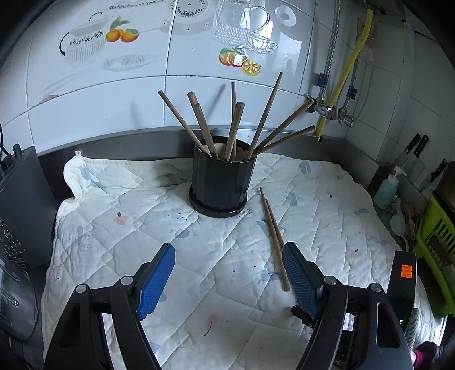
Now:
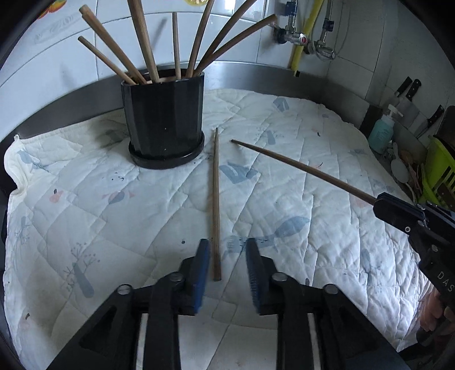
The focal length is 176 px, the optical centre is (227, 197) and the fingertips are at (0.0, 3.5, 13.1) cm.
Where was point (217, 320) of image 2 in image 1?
[251, 320]
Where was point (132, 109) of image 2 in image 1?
[204, 173]
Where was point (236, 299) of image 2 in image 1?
[264, 308]
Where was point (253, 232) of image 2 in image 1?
[276, 269]
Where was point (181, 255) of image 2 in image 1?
[233, 279]
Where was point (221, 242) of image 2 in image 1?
[257, 273]
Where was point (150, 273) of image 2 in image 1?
[211, 289]
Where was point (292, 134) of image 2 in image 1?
[310, 197]
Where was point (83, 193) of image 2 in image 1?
[152, 224]
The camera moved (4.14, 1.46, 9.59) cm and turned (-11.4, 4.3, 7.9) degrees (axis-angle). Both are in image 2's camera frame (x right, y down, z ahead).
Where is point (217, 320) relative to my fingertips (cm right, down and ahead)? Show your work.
Match in image 1: (251, 320)
Lens distortion: too large to triangulate
Estimated depth ≈ 11.1 cm
Right of the camera ≈ -0.8 cm
Down from the camera ≈ 9.4 cm
Offset = (right, down, depth) − fingertips = (-0.8, 9.4, 11.1) − (0.0, 3.5, 13.1) = (-0.8, 5.9, -2.0) cm
Between the fingers? no
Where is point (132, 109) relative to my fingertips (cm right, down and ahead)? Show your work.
Match in image 1: (204, 173)
Lens distortion: too large to triangulate
Estimated depth ≈ 15.5 cm
Right of the camera ≈ -10.5 cm
Down from the camera ≈ -9.7 cm
Offset = (right, down, depth) − fingertips = (-10.5, -9.7, 15.5) − (0.0, 3.5, 13.1) = (-10.5, -13.2, 2.4) cm
Between the fingers? no
